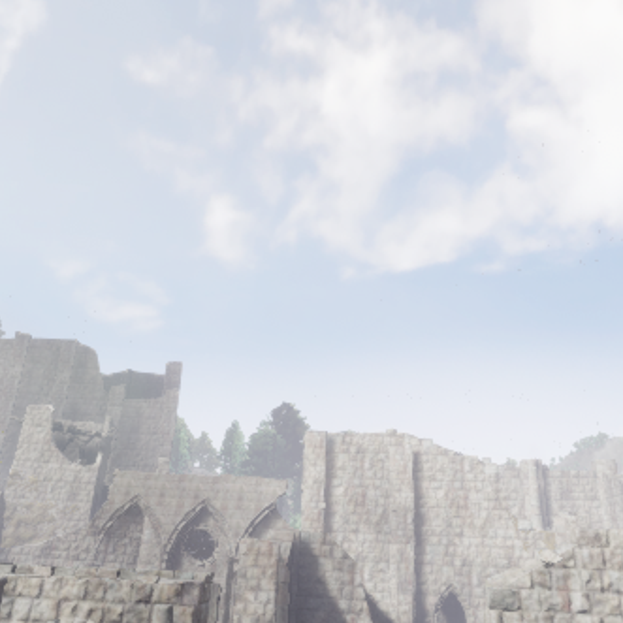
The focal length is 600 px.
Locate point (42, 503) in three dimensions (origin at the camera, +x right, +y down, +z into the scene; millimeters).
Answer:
(-19190, 13573, 44330)

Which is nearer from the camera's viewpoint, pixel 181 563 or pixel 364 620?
pixel 364 620

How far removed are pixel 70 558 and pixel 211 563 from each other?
25.4 feet

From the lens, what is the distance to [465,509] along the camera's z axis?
3492 centimetres

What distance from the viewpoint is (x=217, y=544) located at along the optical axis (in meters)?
35.5

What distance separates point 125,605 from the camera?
1624 centimetres

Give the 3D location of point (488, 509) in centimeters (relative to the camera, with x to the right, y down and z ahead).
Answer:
(981, 1090, 3477)

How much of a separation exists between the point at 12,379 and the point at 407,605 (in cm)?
4030

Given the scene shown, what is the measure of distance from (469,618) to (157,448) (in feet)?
106

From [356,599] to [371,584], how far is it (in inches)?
393

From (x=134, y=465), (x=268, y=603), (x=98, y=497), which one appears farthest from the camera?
(x=134, y=465)

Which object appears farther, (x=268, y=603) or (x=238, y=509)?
(x=238, y=509)

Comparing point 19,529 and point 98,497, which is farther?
point 98,497

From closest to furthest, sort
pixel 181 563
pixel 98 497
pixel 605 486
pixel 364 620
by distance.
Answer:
pixel 364 620
pixel 181 563
pixel 605 486
pixel 98 497

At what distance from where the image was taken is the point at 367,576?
34.3m

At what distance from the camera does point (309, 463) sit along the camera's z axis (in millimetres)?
36462

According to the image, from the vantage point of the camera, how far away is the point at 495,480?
3526 cm

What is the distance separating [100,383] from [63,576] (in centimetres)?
4303

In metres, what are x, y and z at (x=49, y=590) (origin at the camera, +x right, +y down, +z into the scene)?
(-6.82, 7.20, 16.43)

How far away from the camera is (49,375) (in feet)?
186

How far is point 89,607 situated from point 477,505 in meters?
24.1

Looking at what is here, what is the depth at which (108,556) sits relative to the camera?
115ft

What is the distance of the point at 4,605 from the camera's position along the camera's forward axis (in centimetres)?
1634
